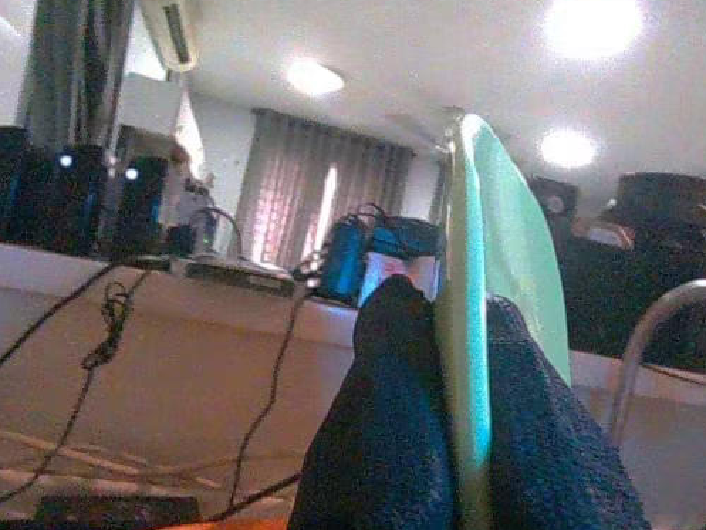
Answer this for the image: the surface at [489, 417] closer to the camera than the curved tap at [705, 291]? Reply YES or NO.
YES

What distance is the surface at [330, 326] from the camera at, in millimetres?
About 560mm.

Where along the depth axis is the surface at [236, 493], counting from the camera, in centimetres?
Its depth is about 54.7cm.

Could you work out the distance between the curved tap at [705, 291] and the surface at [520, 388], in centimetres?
~55.0cm

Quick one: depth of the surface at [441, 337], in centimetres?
The surface at [441, 337] sits about 7.2cm away.

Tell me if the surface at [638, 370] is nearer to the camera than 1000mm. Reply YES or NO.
YES

